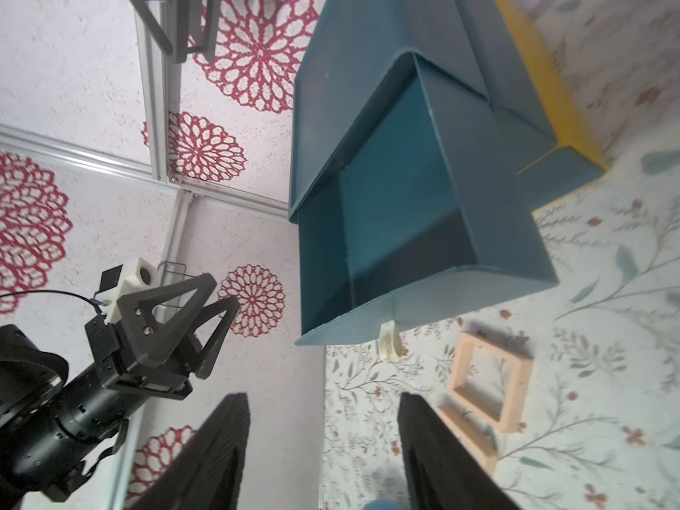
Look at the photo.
The spot at [344, 219] is at a depth of 32.7 centimetres.
From where the picture was taken, the spot at [172, 135] is about 55.6 centimetres away.
Seen from the camera, the spot at [610, 103] lies at a depth of 26.5 centimetres.
